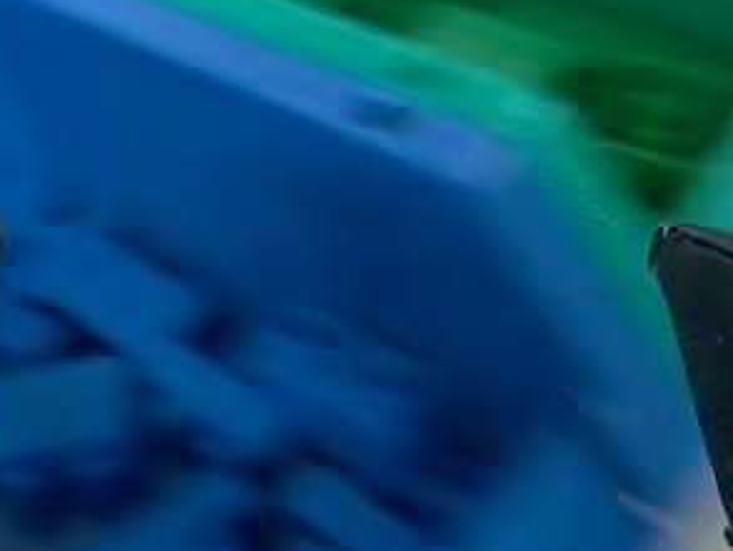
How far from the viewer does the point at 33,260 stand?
0.705 feet

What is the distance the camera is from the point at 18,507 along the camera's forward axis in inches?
7.26

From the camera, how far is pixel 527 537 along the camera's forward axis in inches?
5.55

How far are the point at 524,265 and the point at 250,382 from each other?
0.07 metres

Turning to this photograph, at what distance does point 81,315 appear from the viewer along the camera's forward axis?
0.672 feet

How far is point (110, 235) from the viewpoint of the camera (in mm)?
218

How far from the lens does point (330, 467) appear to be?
0.18 metres

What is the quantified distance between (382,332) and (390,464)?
23 mm

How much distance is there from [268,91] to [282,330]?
0.188ft

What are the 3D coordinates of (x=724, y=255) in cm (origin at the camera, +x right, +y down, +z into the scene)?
(3.3, -0.2, 9.5)

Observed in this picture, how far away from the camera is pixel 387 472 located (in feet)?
0.59

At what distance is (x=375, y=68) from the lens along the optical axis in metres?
0.15

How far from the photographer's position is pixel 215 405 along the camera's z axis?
19.0 centimetres

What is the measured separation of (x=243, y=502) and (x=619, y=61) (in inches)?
5.52

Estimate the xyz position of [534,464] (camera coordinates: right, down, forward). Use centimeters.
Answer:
(2.4, 2.8, 15.2)

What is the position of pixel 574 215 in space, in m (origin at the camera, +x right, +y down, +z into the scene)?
(0.029, -0.009, 0.145)

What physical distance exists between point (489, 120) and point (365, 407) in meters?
0.07
